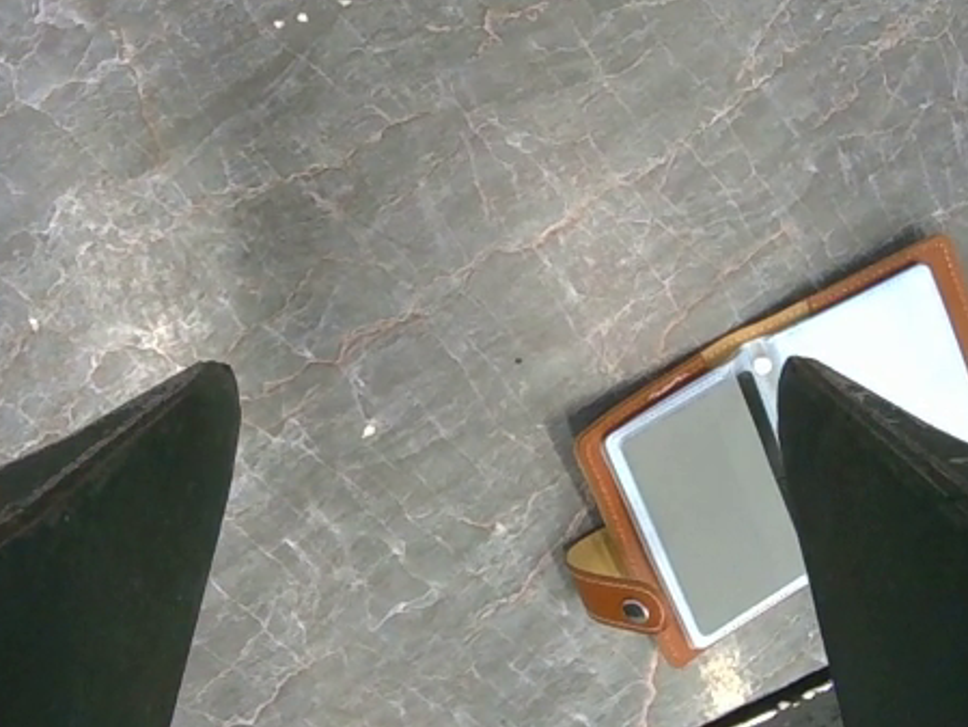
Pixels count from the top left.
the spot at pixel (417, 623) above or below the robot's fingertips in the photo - Below
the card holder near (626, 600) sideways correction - Right: 3.9 centimetres
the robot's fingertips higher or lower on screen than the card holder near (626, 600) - Higher
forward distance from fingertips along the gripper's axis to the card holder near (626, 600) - 3.2 centimetres
